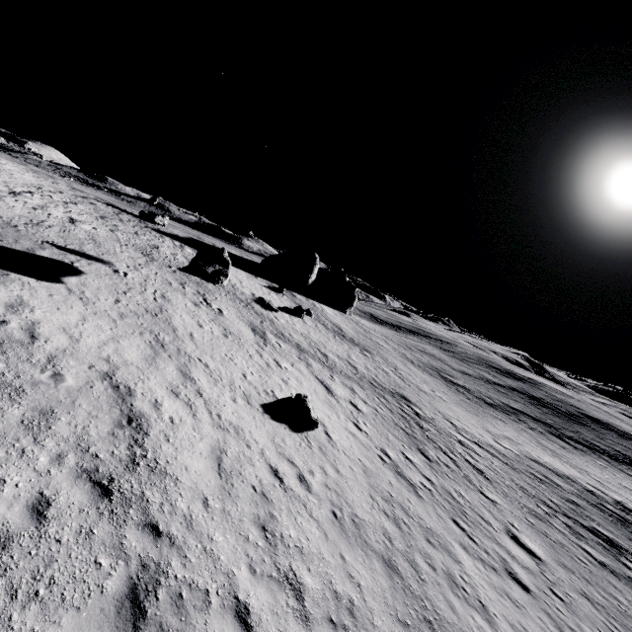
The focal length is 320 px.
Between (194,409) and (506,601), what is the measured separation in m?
11.9

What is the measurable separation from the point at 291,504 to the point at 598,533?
21.2 m

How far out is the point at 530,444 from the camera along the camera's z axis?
1235 inches

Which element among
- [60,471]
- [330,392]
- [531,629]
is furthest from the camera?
[330,392]

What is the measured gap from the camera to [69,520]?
225 inches

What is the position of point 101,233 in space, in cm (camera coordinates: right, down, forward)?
(-1491, -572, 2194)

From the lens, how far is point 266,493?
898cm

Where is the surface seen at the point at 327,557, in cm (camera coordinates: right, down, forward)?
(29, 621, 813)

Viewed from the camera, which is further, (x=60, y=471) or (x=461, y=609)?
(x=461, y=609)

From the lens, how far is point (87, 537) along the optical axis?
18.5 feet

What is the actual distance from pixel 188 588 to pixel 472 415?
110ft

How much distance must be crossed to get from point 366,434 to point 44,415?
13421 millimetres

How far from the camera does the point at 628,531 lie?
20766 millimetres

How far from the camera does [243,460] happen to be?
31.8 feet

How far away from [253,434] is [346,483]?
3858mm

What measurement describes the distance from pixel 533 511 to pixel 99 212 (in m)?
37.5

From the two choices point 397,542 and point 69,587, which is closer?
point 69,587

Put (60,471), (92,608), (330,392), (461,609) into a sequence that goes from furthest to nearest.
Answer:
(330,392) > (461,609) > (60,471) > (92,608)

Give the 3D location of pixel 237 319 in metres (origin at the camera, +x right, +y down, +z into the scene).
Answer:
(-5.46, 0.24, 21.98)

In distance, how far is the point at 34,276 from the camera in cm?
1234

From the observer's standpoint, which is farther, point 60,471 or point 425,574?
point 425,574

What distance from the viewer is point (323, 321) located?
41.8 meters

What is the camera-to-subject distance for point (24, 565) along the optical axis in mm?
4848
